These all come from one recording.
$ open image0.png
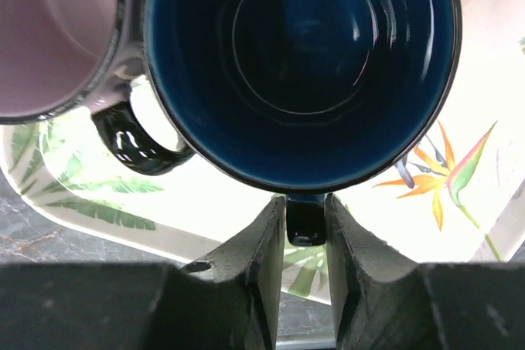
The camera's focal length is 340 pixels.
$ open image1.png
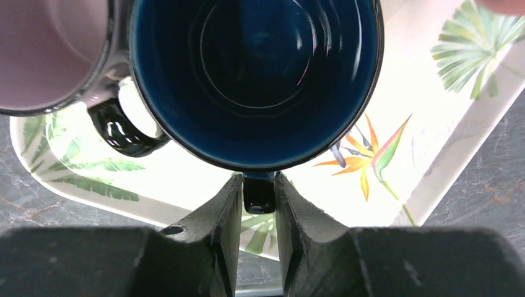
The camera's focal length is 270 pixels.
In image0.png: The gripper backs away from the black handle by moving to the right.
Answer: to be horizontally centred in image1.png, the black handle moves right.
